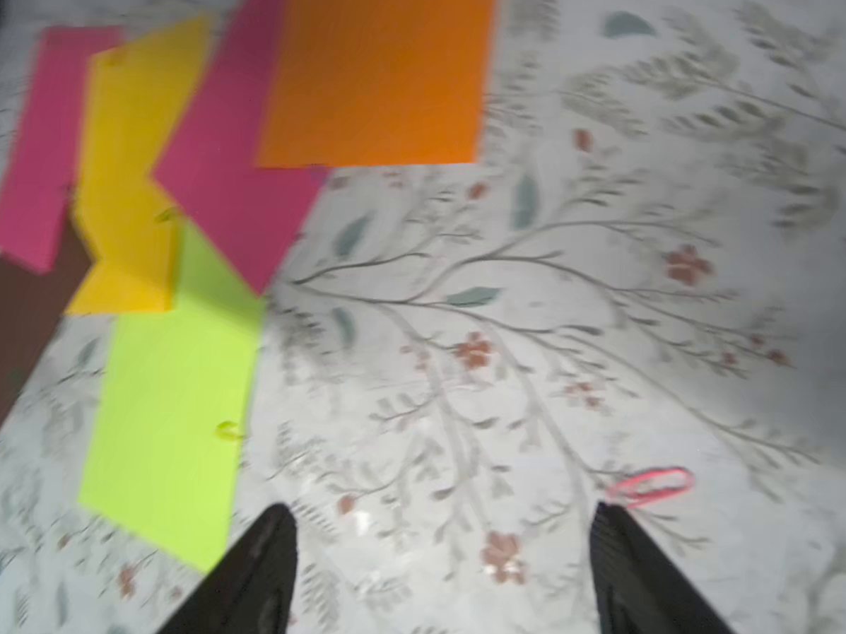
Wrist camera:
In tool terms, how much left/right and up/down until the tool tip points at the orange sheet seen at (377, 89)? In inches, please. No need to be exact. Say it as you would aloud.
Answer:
left by two inches, up by two inches
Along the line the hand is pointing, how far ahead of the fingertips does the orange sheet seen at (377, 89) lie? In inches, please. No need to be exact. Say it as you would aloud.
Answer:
eight inches
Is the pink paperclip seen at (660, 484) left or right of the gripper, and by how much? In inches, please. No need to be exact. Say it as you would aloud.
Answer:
right by three inches
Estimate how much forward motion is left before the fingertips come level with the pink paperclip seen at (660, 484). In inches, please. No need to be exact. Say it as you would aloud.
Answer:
two inches
